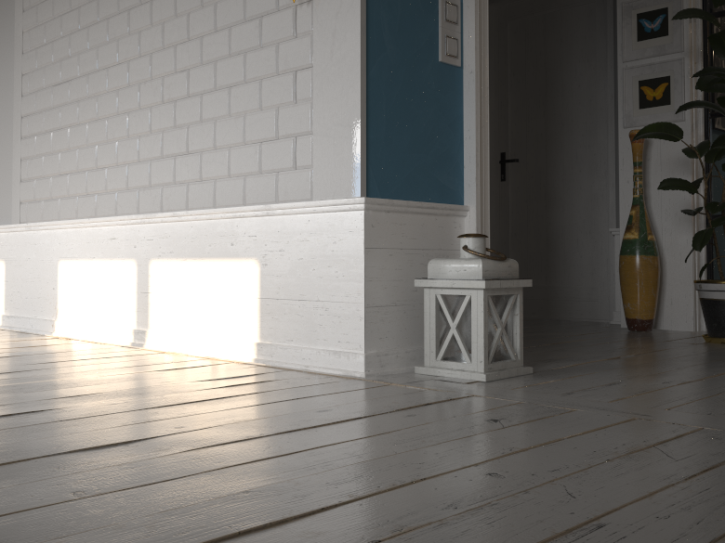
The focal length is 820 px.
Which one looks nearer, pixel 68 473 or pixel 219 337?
pixel 68 473

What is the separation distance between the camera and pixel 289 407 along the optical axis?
7.10ft

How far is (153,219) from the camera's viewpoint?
3590mm

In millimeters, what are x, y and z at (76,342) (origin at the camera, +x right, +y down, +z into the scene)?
(-1346, 337, 3843)

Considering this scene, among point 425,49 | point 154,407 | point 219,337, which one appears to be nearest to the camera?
point 154,407

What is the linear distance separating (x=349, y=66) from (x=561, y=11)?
11.0ft

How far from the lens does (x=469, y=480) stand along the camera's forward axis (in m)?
1.45

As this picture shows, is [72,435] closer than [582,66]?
Yes

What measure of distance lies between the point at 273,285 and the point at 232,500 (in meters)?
1.78

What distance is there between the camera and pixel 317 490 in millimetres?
1374

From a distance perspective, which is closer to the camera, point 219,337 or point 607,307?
point 219,337

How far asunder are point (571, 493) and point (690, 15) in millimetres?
3387

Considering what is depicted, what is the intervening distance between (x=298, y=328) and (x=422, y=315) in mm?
446

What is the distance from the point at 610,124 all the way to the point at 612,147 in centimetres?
14

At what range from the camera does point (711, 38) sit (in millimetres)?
4030

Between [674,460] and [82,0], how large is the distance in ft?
11.7

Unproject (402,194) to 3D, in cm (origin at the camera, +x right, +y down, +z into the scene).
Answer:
(14, -27, 288)

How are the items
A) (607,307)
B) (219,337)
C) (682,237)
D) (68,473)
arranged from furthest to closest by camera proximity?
1. (607,307)
2. (682,237)
3. (219,337)
4. (68,473)

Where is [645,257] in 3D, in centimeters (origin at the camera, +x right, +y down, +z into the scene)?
(154, -8, 454)

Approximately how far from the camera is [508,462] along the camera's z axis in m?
1.58

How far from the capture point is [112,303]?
3856 millimetres

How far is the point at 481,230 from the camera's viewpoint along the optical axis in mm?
3174

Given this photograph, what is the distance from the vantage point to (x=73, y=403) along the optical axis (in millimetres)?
2211
